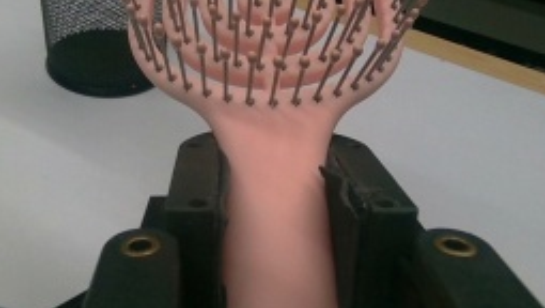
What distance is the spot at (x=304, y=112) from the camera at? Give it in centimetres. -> 9.6
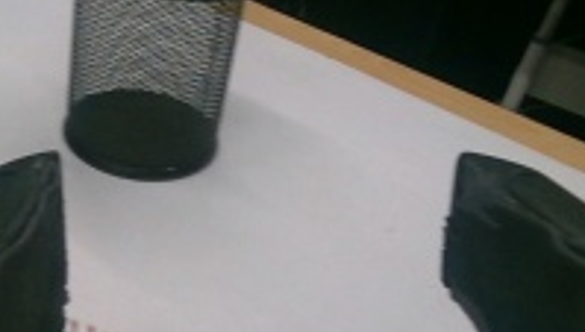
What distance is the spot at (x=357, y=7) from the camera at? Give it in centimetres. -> 189.7
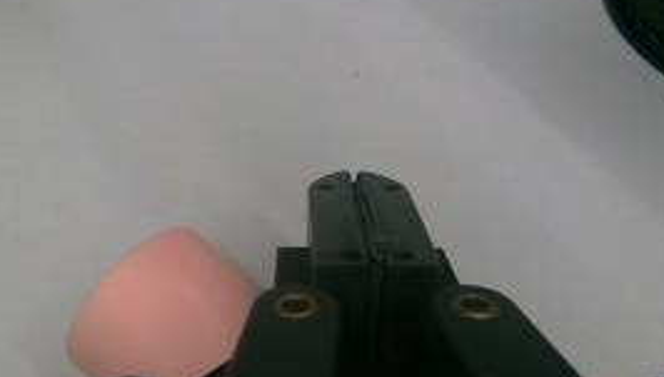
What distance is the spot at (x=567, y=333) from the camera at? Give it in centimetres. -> 12.1
